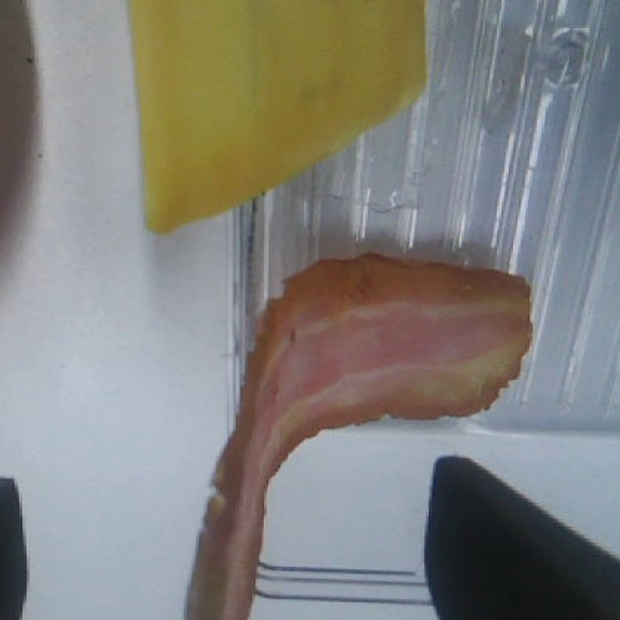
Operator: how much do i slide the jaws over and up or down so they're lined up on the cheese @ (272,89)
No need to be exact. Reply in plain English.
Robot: Adjust 9 mm to the right and 66 mm up.
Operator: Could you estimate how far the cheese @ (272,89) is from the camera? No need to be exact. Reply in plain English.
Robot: Estimated at 110 mm.
